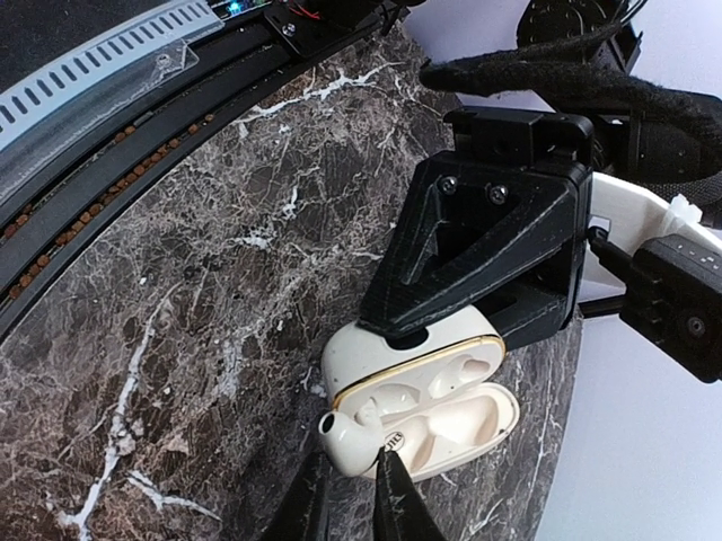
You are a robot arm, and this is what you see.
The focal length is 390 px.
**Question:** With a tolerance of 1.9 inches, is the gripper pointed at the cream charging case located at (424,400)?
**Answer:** Yes

